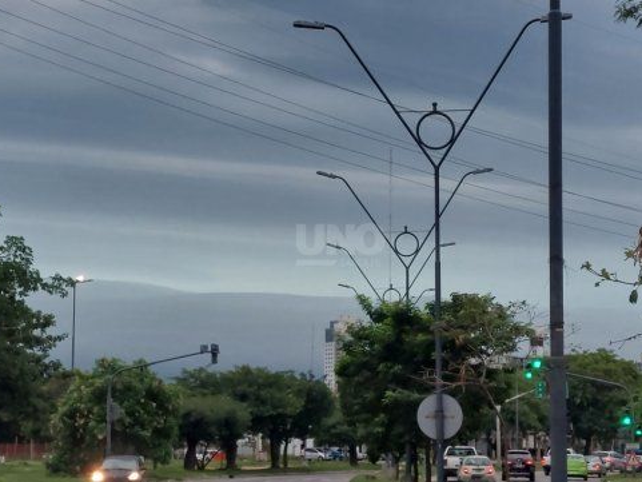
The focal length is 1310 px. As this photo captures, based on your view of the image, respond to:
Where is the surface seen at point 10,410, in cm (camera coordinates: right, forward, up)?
(-1286, 5426, -701)

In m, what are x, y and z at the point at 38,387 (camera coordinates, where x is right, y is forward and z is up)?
(-11.75, 54.50, -6.10)

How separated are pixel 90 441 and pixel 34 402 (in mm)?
24273

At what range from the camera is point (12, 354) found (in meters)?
52.7

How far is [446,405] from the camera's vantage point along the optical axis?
2647 cm

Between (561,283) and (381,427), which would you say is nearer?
(561,283)

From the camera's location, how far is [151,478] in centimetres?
7656

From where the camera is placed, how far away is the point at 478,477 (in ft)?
186

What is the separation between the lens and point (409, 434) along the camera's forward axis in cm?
4517

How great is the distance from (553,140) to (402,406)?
3136 cm

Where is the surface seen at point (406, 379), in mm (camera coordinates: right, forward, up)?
(3015, 46234, -4899)

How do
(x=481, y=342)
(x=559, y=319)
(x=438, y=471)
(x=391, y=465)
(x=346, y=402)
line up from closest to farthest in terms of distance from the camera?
(x=559, y=319) → (x=438, y=471) → (x=481, y=342) → (x=346, y=402) → (x=391, y=465)

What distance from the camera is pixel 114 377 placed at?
7407 centimetres

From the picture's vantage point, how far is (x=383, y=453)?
4893cm

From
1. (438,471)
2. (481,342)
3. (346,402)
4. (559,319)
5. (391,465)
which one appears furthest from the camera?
(391,465)

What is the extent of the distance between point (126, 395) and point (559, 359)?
67815 mm

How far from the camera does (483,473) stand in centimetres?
5787

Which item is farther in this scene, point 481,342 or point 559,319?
point 481,342

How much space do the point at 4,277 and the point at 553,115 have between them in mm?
40844

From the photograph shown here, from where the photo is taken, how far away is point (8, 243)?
5295 centimetres

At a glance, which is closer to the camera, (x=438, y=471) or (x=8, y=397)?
(x=438, y=471)

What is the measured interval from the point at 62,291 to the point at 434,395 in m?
31.6

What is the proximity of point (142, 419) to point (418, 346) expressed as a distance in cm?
3743
